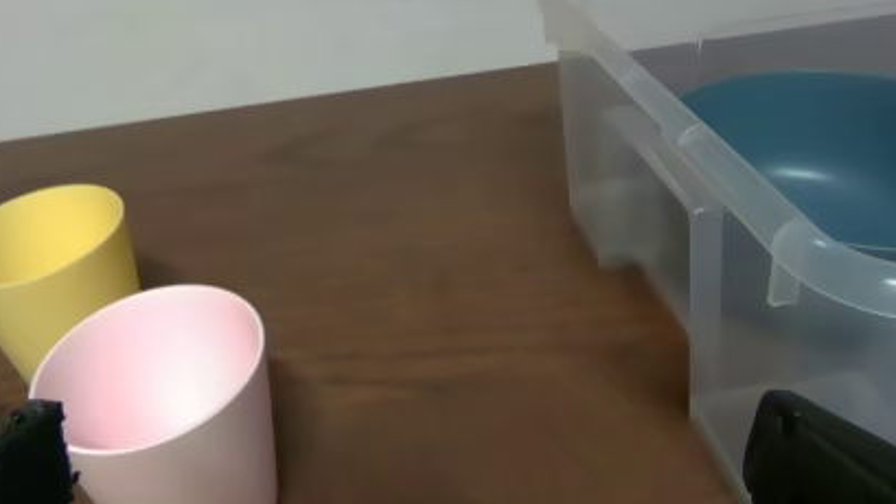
If you swept your eyes up from the bottom edge of the picture, which of the yellow cup @ (40, 246) or the pink cup @ (152, 373) would you come to first?
A) the yellow cup
B) the pink cup
B) the pink cup
In a right-to-left scan of the image, is the yellow cup @ (40, 246) met after or before the midpoint?
A) after
B) before
A) after
For someone behind the camera facing the same way, is the pink cup @ (152, 373) on their left-hand side?
A) yes
B) no
A) yes
Turn the image upside down: which of the yellow cup @ (40, 246) or the pink cup @ (152, 373) would now appear higher?
A) the pink cup
B) the yellow cup
A) the pink cup
